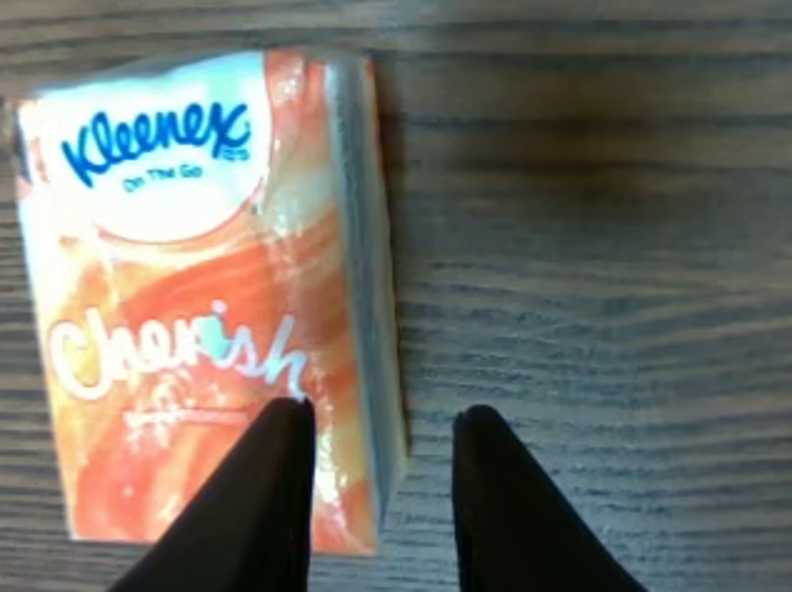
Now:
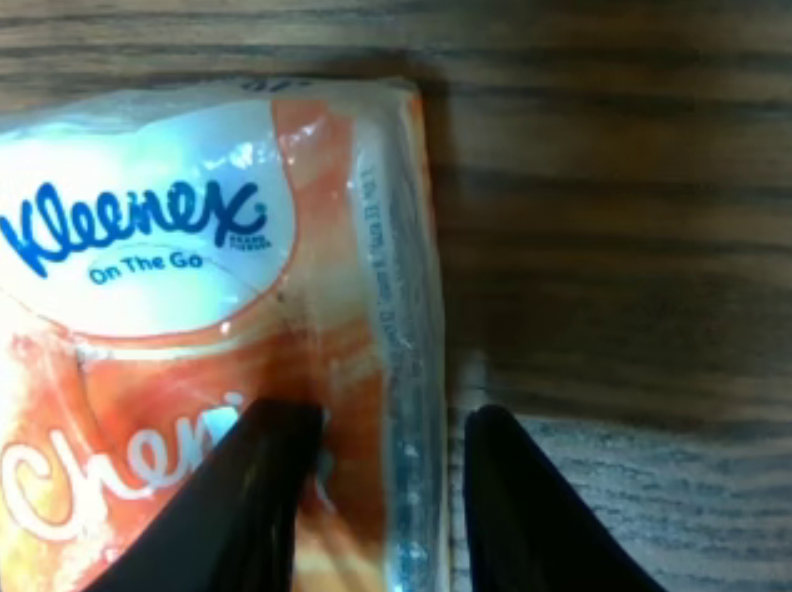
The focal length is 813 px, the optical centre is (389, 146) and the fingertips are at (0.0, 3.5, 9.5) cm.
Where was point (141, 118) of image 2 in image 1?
[169, 65]
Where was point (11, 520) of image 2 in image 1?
[58, 385]
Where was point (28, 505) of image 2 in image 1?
[70, 371]
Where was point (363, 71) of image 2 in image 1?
[330, 41]
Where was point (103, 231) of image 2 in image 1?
[136, 145]
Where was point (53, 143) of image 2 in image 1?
[106, 85]
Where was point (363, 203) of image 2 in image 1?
[332, 120]
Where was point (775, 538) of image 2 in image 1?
[650, 389]
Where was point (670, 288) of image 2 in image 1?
[562, 197]
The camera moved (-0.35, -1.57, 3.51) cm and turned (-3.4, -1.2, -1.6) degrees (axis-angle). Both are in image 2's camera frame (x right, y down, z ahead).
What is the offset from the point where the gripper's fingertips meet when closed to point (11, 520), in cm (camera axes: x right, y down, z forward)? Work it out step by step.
Same point in image 1: (58, 385)
Lens distortion: small
Without the rotation = (58, 385) rotated by (3.4, 1.2, 1.6) degrees = (77, 323)
Shift in y = 323 - 520 = -197 px
Pixels from centre = 323 - 146 = 177 px
Depth = (focal length × move down - pixels from centre × move ahead) / shift = (813 × (-1.57) - 177 × 3.51) / (-197) = (-1276.41 - 621.27) / (-197) = -1897.68 / (-197) = 9.6 cm
Right of the camera = (x - centre x) × depth / focal length = (11 - 389) × 9.6 / 813 = -4.5 cm
Down from the camera = (y - centre y) × depth / focal length = (520 - 146) × 9.6 / 813 = 4.4 cm
Offset = (right, down, depth) - fingertips = (-4.5, 4.4, 9.6) - (0.0, 3.5, 9.5) = (-4.5, 0.9, 0.1) cm
Between the fingers? maybe
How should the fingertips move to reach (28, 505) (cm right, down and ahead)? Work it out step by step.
Same point in image 1: (70, 371)
Lens distortion: small
Without the rotation = (70, 371) rotated by (3.4, 1.2, 1.6) degrees = (88, 310)
Shift in y = 310 - 505 = -195 px
Pixels from centre = 310 - 146 = 164 px
Depth = (focal length × move down - pixels from centre × move ahead) / shift = (813 × (-1.57) - 164 × 3.51) / (-195) = (-1276.41 - 575.64) / (-195) = -1852.05 / (-195) = 9.5 cm
Right of the camera = (x - centre x) × depth / focal length = (28 - 389) × 9.5 / 813 = -4.2 cm
Down from the camera = (y - centre y) × depth / focal length = (505 - 146) × 9.5 / 813 = 4.2 cm
Offset = (right, down, depth) - fingertips = (-4.2, 4.2, 9.5) - (0.0, 3.5, 9.5) = (-4.2, 0.7, 0.0) cm
Between the fingers? maybe
